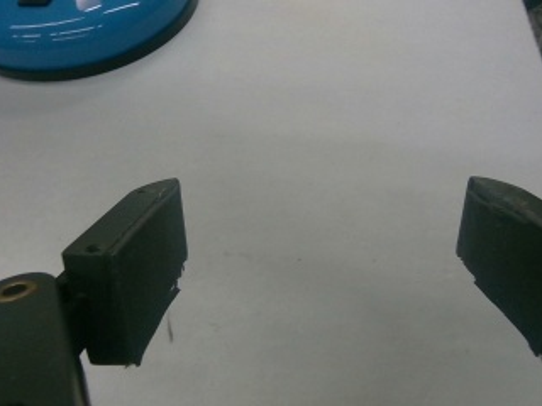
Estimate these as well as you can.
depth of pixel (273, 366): 4.8 inches
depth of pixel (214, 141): 6.9 inches
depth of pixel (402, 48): 7.9 inches
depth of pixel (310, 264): 5.5 inches
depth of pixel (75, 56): 7.7 inches
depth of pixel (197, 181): 6.4 inches
